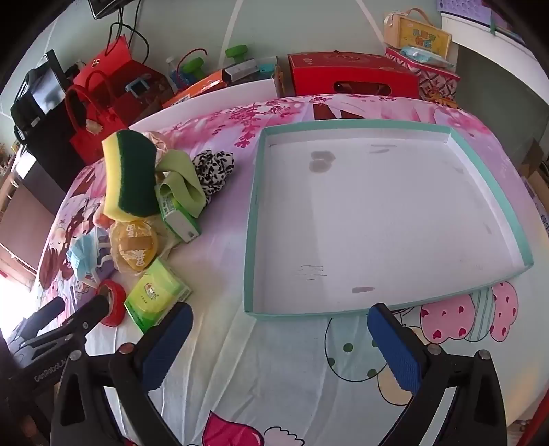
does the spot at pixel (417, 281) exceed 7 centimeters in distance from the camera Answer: yes
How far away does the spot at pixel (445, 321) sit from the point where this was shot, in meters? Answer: 0.13 meters
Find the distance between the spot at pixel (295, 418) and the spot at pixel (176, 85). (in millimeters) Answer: 871 millimeters
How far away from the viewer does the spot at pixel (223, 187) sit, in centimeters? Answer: 25 centimeters
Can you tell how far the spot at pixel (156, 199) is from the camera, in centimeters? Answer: 21 centimeters
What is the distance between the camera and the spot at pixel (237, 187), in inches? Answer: 10 inches
